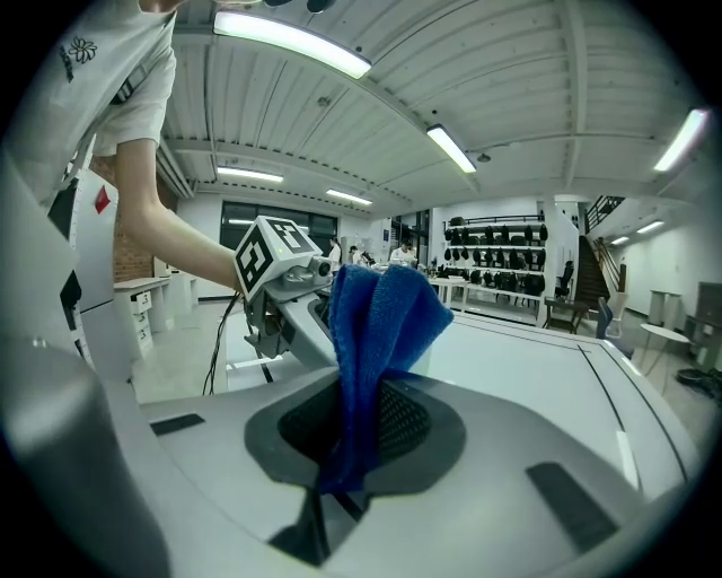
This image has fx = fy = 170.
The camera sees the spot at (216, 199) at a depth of 3.05 meters.
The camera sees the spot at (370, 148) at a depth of 2.26 meters.
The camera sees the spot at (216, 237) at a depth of 3.20 meters.
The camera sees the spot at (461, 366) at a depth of 0.22 meters.
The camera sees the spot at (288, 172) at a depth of 2.93 meters.
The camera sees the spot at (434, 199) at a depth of 3.84 meters.
